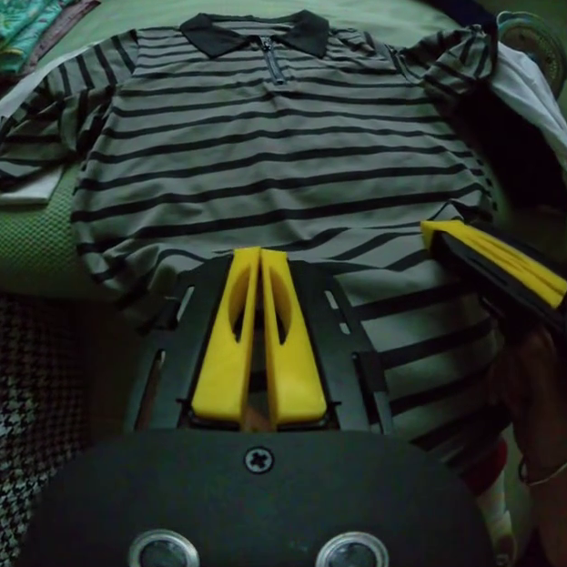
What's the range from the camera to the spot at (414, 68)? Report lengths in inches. 12.5 inches or so.
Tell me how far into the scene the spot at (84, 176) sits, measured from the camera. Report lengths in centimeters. Approximately 20.1 centimeters.
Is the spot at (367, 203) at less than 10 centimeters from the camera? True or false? False.
